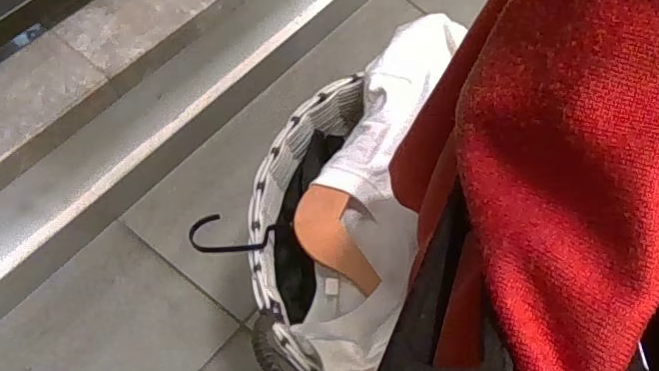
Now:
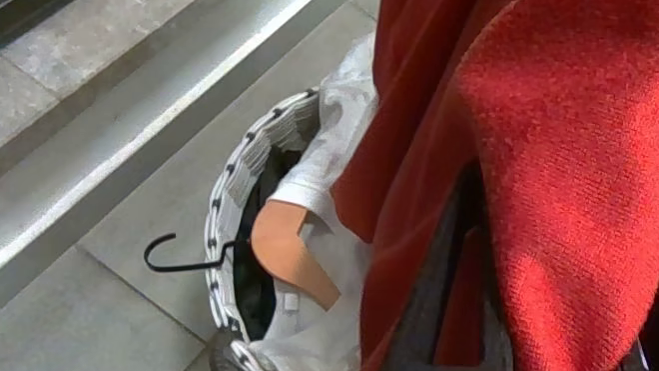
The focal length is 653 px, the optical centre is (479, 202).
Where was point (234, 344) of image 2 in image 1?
[275, 326]
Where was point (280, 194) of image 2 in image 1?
[323, 179]
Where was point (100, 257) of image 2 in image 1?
[140, 234]
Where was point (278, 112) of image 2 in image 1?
[322, 97]
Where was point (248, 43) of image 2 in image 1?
[289, 26]
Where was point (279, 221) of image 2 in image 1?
[321, 206]
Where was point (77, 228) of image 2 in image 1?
[119, 205]
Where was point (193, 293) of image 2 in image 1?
[230, 273]
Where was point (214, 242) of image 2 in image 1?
[257, 224]
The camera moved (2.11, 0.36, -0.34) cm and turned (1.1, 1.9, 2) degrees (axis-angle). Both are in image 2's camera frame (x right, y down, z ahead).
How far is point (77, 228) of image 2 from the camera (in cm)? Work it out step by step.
Same point in image 1: (119, 205)
Lens distortion: small
Corrected for the turn = (119, 205) rotated by (-1.1, -1.9, -2) degrees = (91, 231)
Parallax in x = 91 − 77 = 14 px
Pixels from centre = 91 − 479 = -388 px
Depth = (focal length × move right − pixels from centre × move ahead) / parallax = (653 × 2.11 − (-388) × (-0.34)) / 14 = (1377.83 − 131.92) / 14 = 1245.91 / 14 = 89.0 cm
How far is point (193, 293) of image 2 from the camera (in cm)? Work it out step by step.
Same point in image 1: (230, 273)
Lens distortion: small
Corrected for the turn = (230, 273) rotated by (-1.1, -1.9, -2) degrees = (207, 296)
Parallax in x = 207 − 193 = 14 px
Pixels from centre = 207 − 479 = -272 px
Depth = (focal length × move right − pixels from centre × move ahead) / parallax = (653 × 2.11 − (-272) × (-0.34)) / 14 = (1377.83 − 92.48) / 14 = 1285.35 / 14 = 91.8 cm
